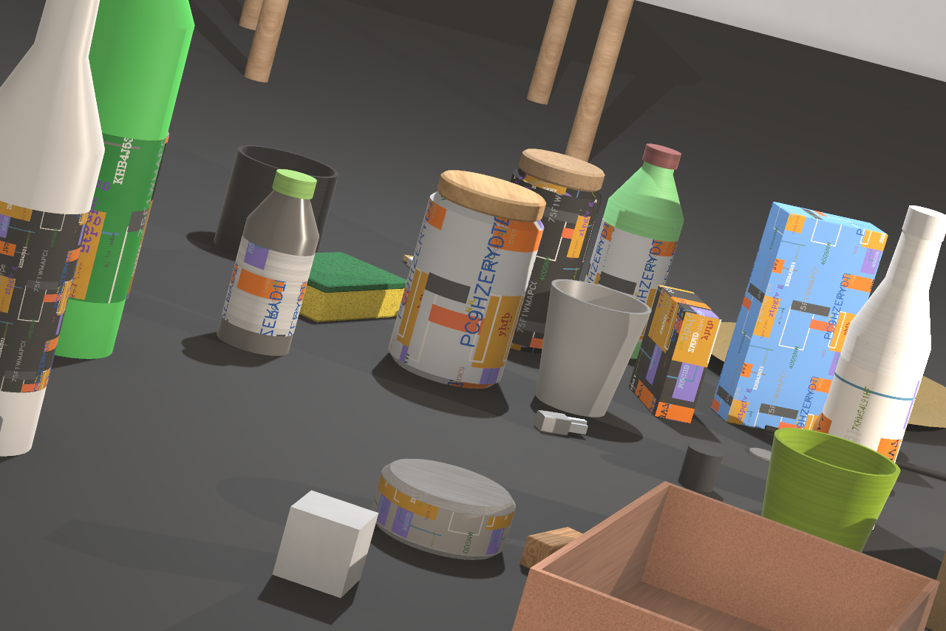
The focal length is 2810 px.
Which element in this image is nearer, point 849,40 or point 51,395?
point 51,395

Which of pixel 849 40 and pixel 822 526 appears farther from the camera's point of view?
pixel 849 40

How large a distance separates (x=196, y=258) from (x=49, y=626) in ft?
2.87

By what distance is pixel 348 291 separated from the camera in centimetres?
218.7

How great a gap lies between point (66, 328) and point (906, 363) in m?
0.58

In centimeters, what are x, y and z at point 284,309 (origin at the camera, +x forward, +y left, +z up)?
(202.8, 13.6, 0.4)

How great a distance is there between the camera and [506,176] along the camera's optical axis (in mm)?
3015

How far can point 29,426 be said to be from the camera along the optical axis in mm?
1661

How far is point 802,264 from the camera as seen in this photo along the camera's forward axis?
2192 millimetres

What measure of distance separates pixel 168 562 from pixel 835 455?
1.686 ft

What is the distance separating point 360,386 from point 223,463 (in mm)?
279

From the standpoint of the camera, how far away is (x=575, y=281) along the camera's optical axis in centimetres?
214.6

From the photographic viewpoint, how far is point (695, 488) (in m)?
1.99

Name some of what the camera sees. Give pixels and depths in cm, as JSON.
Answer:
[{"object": "cap", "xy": [700, 468], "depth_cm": 198.9}, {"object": "box", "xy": [796, 317], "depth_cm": 220.4}]

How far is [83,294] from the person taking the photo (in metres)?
1.88

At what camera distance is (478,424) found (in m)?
2.01

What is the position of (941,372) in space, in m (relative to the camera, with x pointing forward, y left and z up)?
(2.636, -0.439, -0.053)

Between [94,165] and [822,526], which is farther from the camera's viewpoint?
[822,526]
